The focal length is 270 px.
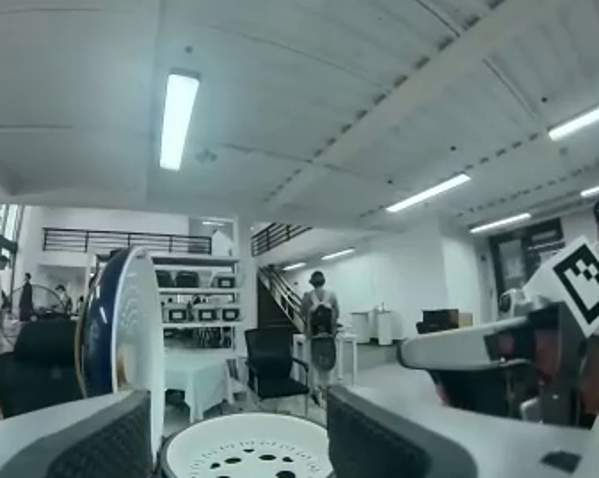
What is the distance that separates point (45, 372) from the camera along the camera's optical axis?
635mm

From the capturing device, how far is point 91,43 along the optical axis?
4.028 ft

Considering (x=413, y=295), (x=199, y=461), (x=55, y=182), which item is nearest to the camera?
(x=199, y=461)

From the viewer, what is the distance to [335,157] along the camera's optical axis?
2957 millimetres

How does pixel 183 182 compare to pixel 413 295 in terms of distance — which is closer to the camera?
pixel 183 182

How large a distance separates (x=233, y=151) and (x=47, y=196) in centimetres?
261.7

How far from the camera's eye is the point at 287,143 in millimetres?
2815

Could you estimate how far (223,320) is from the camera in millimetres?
3186

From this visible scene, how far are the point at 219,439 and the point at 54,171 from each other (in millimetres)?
3682

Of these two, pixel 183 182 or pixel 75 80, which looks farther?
pixel 183 182

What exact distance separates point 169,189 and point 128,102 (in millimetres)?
1723

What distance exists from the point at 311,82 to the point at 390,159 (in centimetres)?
160.1

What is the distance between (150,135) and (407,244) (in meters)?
4.80

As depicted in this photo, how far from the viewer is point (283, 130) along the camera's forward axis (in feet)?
8.53

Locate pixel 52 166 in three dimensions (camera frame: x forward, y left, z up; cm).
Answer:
(229.5, 282.2, 94.6)

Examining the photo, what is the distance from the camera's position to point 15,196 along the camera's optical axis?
2.29 m

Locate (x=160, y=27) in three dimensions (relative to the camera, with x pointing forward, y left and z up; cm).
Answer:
(131.8, 79.4, 136.7)

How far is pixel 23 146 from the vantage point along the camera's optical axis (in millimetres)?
1841

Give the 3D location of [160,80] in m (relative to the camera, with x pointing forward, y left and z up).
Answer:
(1.728, 0.997, 1.242)

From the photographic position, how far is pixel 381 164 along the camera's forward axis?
339.0 centimetres

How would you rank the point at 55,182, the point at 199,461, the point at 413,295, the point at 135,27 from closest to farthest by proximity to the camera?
the point at 199,461, the point at 135,27, the point at 55,182, the point at 413,295

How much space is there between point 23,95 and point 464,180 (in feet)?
14.57

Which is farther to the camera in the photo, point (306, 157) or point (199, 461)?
point (306, 157)
